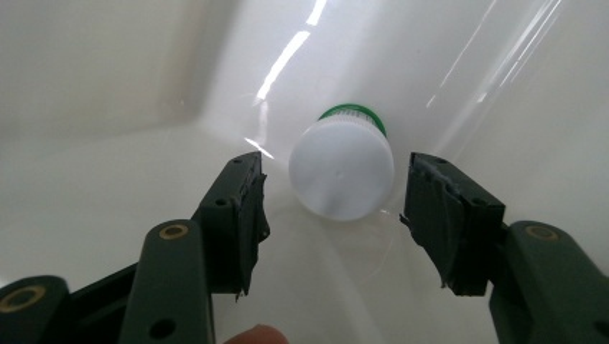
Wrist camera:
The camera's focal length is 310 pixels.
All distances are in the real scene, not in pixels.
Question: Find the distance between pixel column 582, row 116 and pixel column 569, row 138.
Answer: Just about 1.1 cm.

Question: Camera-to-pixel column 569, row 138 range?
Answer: About 15.1 cm from the camera.

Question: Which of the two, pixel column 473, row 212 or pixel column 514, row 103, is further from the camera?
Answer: The farther one is pixel column 514, row 103.

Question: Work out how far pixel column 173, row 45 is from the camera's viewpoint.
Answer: It's roughly 16.3 cm from the lens.

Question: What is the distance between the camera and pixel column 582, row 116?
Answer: About 14.7 cm from the camera.

